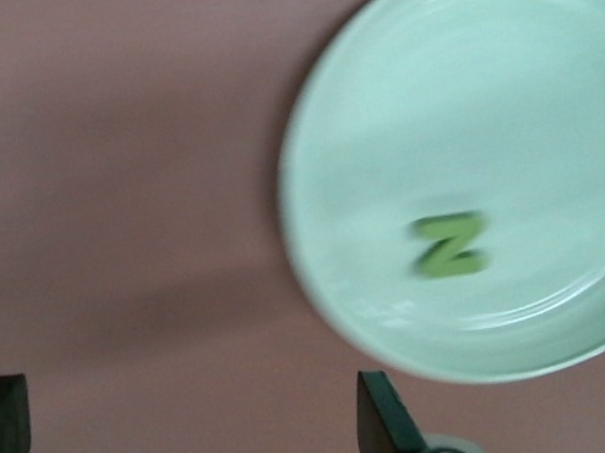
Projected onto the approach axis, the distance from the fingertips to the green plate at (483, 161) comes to 10.0 centimeters.
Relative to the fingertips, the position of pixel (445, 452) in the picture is lower.
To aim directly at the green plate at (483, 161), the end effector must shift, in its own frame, up.
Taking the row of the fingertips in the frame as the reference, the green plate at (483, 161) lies above it.
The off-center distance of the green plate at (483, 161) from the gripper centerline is 12.9 centimeters to the right.
